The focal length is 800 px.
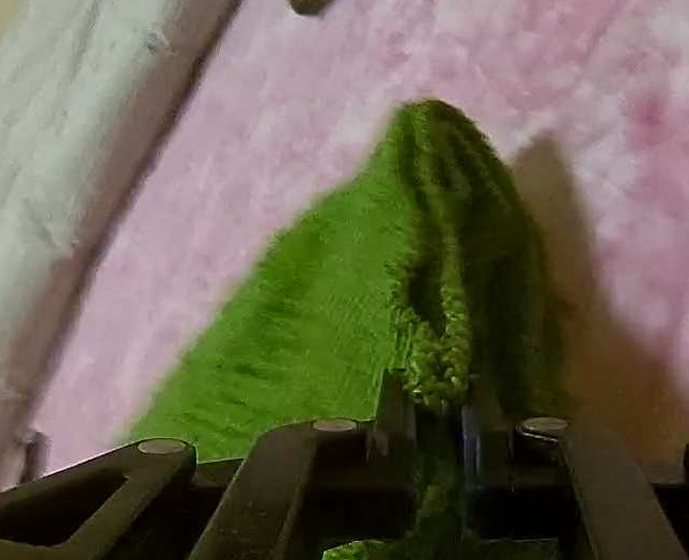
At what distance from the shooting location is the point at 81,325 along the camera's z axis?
3.281 ft

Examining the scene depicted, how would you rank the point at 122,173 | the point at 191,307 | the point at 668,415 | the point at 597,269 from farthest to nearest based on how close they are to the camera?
the point at 122,173, the point at 191,307, the point at 597,269, the point at 668,415

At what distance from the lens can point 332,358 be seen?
22.6 cm

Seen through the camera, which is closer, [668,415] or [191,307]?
[668,415]

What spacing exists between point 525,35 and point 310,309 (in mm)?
144

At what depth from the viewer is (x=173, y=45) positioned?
905mm

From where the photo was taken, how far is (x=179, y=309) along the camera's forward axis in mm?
653

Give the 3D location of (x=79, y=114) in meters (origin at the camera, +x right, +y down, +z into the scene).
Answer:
(-0.352, -0.208, 0.995)

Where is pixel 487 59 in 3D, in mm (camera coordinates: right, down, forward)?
(60, -93, 323)

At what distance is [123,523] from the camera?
3.04 inches

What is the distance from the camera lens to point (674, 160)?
0.202m

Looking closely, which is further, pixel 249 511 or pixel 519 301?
pixel 519 301

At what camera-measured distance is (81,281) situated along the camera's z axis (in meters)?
1.056

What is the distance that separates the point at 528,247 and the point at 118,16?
1223 mm

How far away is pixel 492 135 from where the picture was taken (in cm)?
30.0

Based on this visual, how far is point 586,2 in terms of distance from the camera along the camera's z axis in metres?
0.267

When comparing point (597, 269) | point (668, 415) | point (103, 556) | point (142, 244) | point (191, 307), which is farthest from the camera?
point (142, 244)

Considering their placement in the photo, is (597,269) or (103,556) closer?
(103,556)

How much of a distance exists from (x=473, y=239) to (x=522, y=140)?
0.332ft

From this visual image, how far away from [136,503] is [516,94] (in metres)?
0.248

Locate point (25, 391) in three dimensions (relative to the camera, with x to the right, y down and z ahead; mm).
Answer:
(-479, 173, 1124)

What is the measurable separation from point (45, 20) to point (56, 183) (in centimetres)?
70.9

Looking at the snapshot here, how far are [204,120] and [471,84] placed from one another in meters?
0.539
